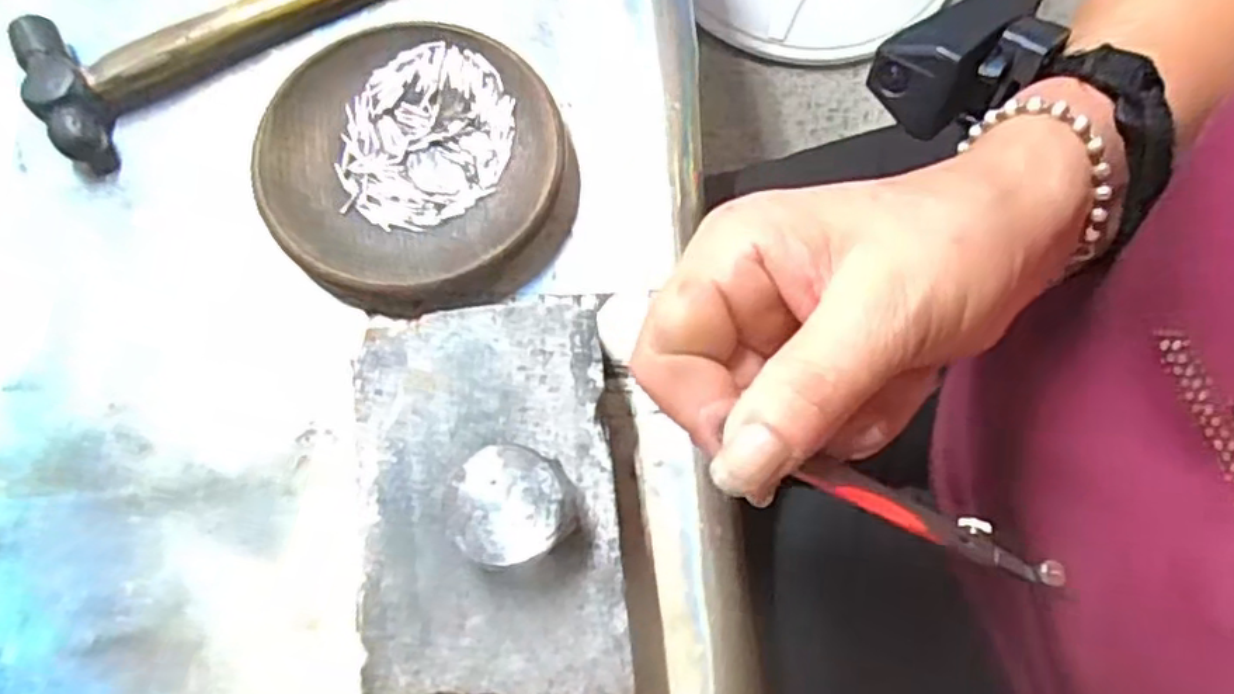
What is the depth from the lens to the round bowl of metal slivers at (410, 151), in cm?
32.7
